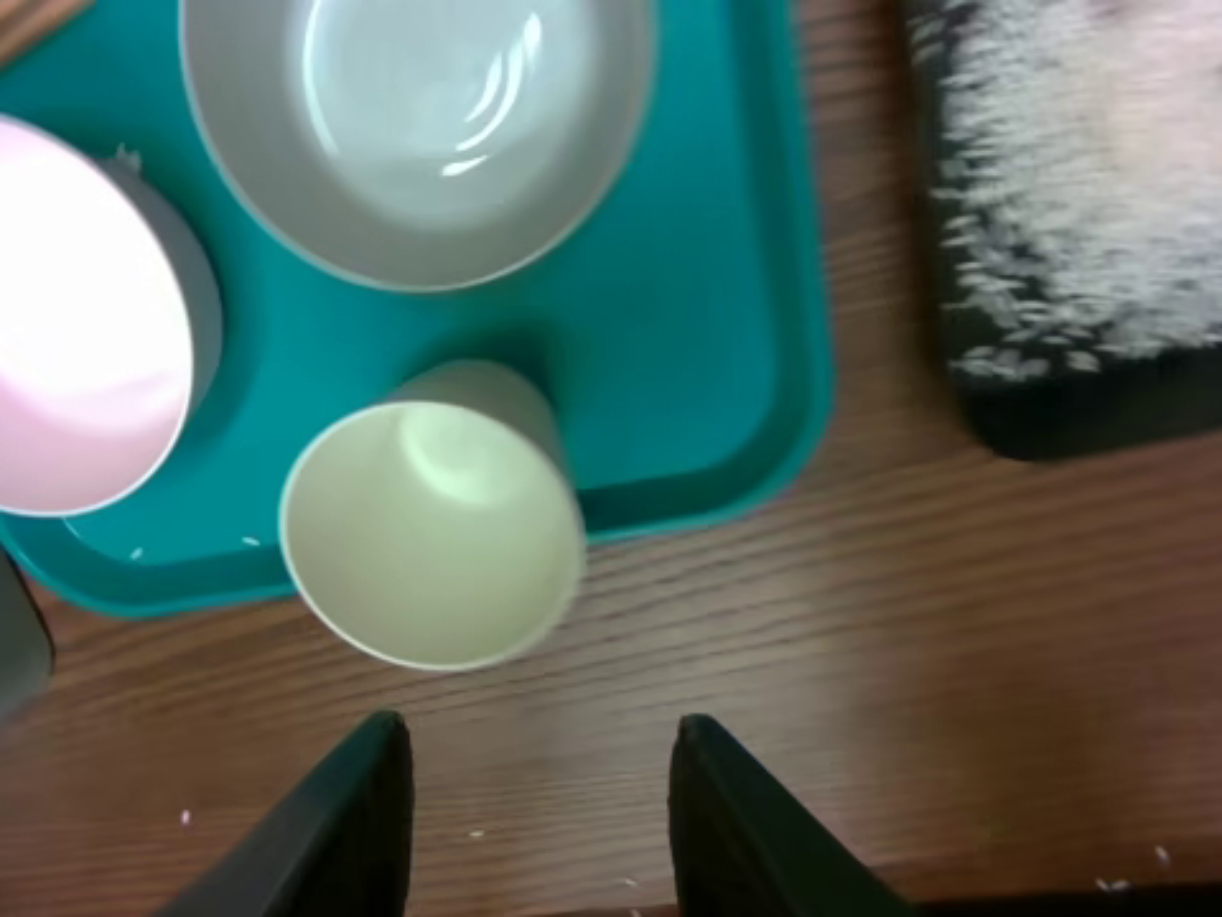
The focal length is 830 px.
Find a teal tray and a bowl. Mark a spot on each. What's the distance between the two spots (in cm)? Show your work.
Teal tray: pixel (660, 322), depth ≈ 27.1 cm
Bowl: pixel (423, 126), depth ≈ 25.2 cm
Offset across the image ≈ 9.4 cm
Depth offset = 27.1 - 25.2 = 1.9 cm
Distance = sqrt(offset across the image^2 + depth offset^2) = sqrt(9.4^2 + 1.9^2) = 9.6 cm
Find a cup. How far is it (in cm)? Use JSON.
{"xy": [428, 508], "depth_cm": 24.7}
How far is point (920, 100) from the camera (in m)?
0.242
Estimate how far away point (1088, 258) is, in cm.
25.2
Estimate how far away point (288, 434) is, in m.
0.295
